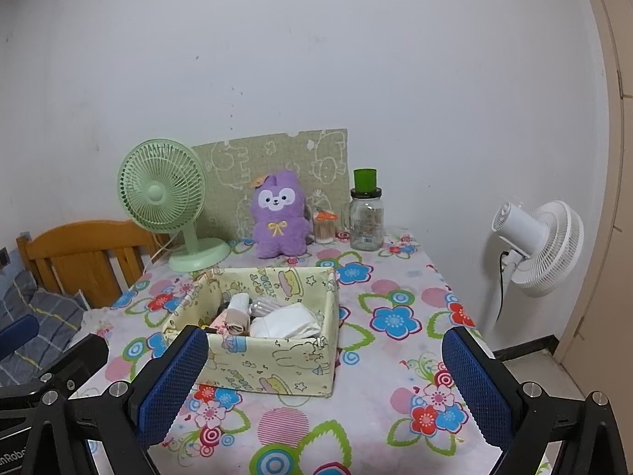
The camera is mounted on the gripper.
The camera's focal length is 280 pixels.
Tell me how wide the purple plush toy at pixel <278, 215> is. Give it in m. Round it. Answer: 0.13m
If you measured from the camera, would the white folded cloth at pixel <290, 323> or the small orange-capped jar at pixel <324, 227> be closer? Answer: the white folded cloth
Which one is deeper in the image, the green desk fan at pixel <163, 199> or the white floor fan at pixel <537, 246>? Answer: the white floor fan
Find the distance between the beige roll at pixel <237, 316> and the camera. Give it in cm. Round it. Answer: 33cm
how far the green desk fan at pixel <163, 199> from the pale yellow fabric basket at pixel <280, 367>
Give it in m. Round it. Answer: 0.44m
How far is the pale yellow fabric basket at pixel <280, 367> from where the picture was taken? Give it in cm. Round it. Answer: 28cm
